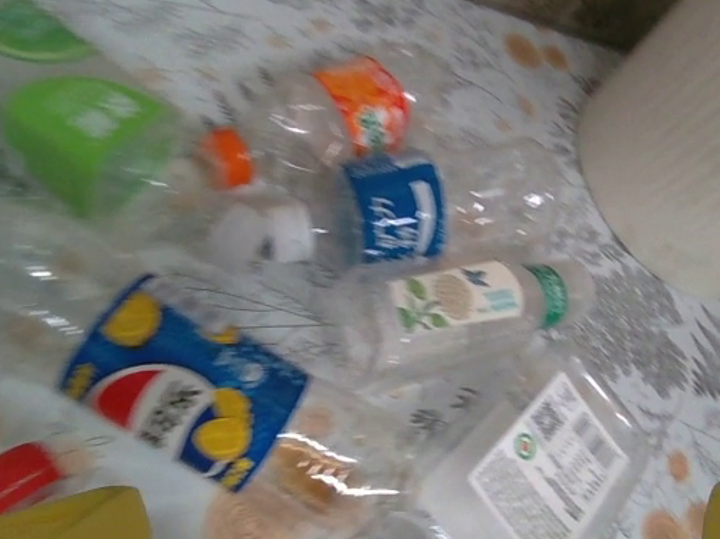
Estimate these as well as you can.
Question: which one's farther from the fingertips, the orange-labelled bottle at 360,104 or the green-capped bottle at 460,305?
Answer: The orange-labelled bottle.

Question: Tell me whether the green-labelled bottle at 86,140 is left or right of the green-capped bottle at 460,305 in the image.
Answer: Left.

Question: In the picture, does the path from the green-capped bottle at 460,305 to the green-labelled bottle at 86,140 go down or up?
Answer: Up.

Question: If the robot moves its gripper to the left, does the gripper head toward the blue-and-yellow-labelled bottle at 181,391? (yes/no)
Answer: Yes.

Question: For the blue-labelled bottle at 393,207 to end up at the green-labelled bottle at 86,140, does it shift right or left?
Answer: Left.

